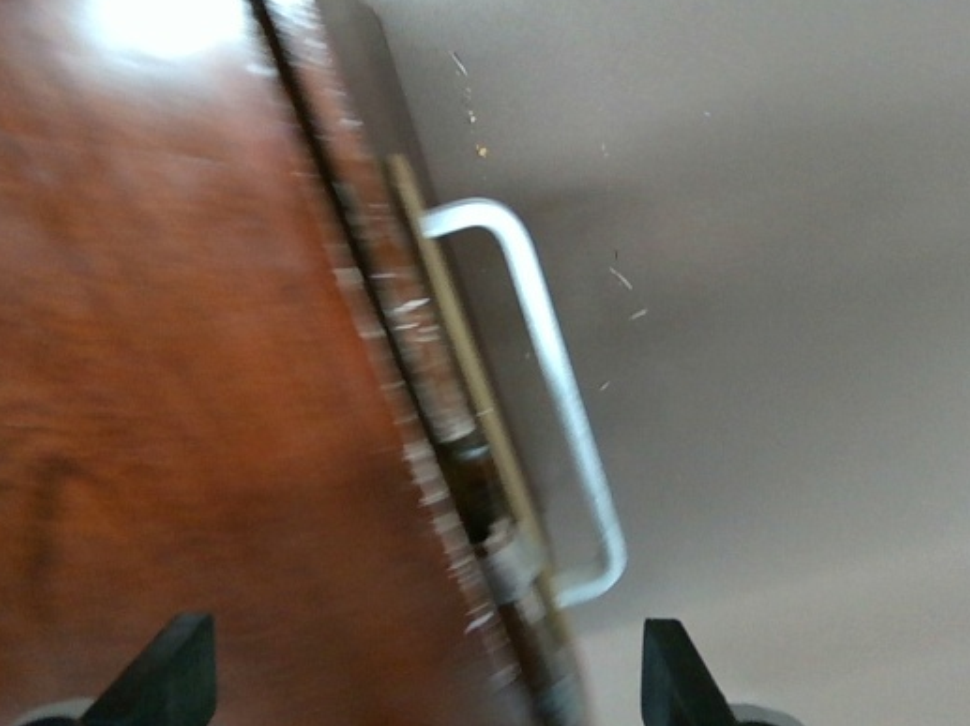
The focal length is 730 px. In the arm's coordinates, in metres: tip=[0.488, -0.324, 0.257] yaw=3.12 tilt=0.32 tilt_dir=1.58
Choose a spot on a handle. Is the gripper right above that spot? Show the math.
Handle: pixel (439, 224)
Where the gripper would land: (439, 499)
Offset right in the picture ≈ -0.001 m
Offset up in the picture ≈ 0.060 m
Picture right, in the arm's axes = (cos(yaw), sin(yaw)) = (cos(3.12), sin(3.12)) = (-1.000, 0.022)
Picture up, in the arm's axes = (-sin(yaw), cos(yaw)) = (-0.022, -1.000)
Move = offset right * picture right + offset up * picture up = -0.001 * (-1.000, 0.022) + 0.060 * (-0.022, -1.000) = (0.000, -0.060) m
Target = tip + move = (0.488, -0.324) + (0.000, -0.060) = (0.488, -0.384) m
Distance to move = sqrt(0.000^2 + (-0.060)^2) = 0.060 m
Lined up (within 0.02 m)? 0.060 >= 0.02, so no
